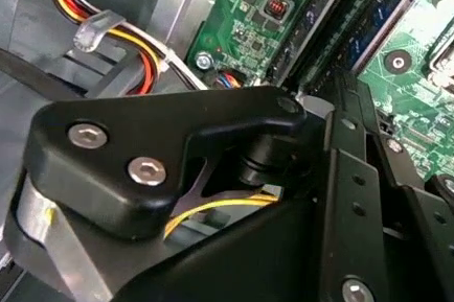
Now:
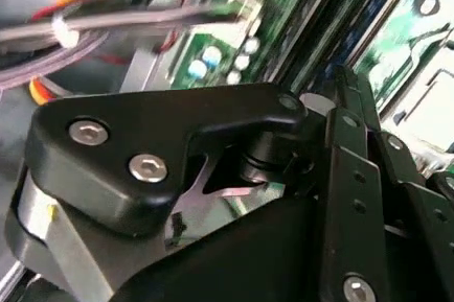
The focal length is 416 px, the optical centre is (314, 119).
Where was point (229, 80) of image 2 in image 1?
out of view
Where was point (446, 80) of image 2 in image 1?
out of view
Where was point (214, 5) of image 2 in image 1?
out of view
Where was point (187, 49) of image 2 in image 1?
out of view
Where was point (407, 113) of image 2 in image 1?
out of view
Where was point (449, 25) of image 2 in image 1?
out of view
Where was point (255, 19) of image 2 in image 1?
out of view
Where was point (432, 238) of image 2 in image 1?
on the gripper
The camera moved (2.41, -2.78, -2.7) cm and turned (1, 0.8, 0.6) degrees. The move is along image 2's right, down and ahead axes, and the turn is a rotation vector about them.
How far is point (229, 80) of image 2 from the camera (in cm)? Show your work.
Match in image 1: out of view, so can't triangulate
Depth ≈ 18.4 cm
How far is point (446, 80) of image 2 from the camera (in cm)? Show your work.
Match in image 1: out of view, so can't triangulate
Depth ≈ 19.0 cm
